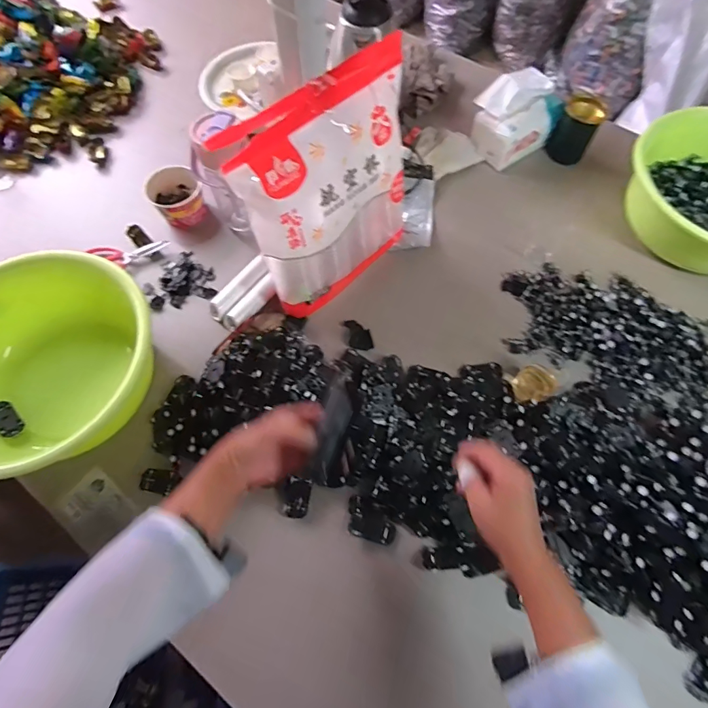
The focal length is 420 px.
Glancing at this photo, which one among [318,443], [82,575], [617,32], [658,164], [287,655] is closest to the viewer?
[82,575]

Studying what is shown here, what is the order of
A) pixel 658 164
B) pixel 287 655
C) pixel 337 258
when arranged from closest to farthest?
pixel 287 655 < pixel 337 258 < pixel 658 164

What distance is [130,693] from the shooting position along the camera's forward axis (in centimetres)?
105.2

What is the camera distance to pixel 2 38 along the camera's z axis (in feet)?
2.827

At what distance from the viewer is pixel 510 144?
79.9cm

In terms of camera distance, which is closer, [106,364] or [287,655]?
[287,655]

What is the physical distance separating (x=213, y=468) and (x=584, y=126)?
893 millimetres

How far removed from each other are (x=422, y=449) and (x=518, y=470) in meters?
0.177

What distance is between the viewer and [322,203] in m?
0.565

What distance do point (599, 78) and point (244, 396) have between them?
224.4 centimetres

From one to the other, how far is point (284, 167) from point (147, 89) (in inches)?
26.86

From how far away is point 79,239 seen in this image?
2.922 ft

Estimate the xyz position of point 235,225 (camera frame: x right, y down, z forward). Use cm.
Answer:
(-22.4, -24.2, 79.7)

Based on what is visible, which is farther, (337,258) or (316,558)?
(337,258)

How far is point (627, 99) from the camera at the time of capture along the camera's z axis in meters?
1.918

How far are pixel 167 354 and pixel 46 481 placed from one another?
24.0 cm

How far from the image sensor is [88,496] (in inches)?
23.54

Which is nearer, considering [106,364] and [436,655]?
[436,655]

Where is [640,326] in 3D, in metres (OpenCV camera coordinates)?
(0.463, -0.044, 0.684)

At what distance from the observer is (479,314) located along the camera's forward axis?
0.731m

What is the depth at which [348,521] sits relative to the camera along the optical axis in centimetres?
58.5

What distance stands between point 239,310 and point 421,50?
0.749 m

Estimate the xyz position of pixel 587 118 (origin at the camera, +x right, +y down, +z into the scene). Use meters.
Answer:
(0.441, -0.445, 0.800)
